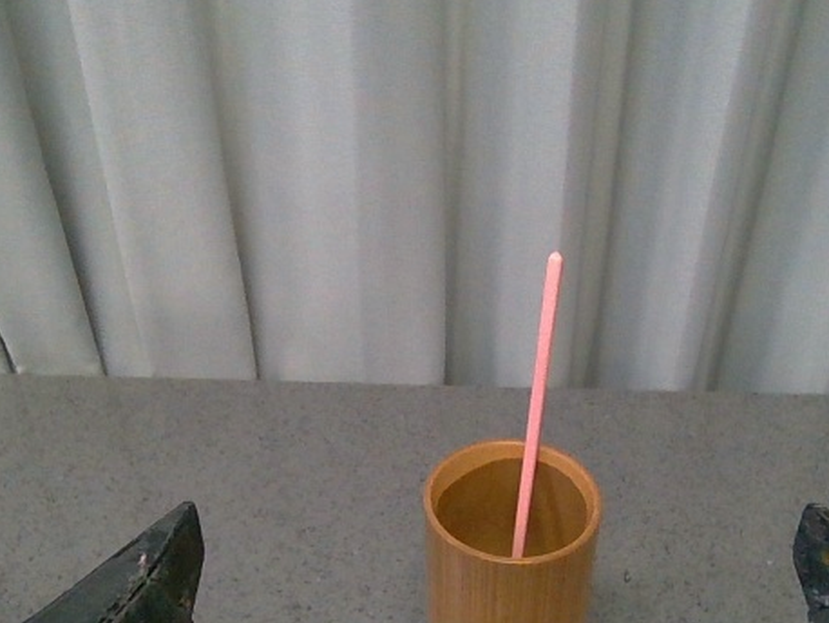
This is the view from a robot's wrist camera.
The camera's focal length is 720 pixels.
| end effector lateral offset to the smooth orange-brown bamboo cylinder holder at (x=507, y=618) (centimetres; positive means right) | 2.7 |
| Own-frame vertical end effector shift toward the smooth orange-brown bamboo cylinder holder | down |
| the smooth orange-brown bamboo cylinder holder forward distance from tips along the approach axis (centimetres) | 14.0 |
